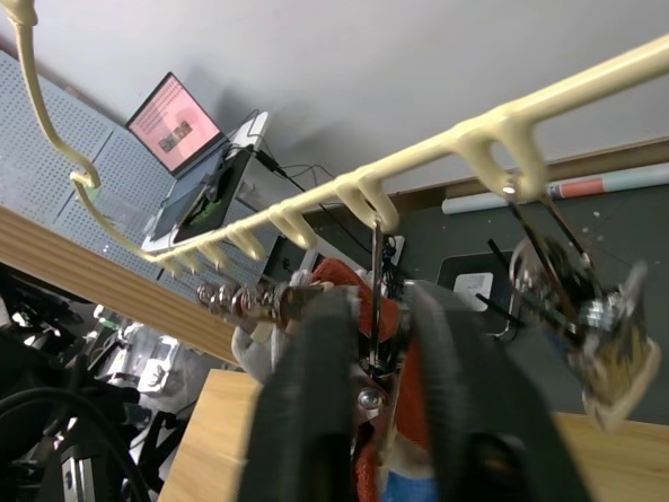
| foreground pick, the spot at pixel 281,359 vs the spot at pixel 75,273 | The spot at pixel 281,359 |
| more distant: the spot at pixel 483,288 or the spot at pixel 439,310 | The spot at pixel 483,288 |
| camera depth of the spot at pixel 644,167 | 40.6 in |
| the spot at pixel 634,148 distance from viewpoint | 40.0 in |
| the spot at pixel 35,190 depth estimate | 61.4 in |
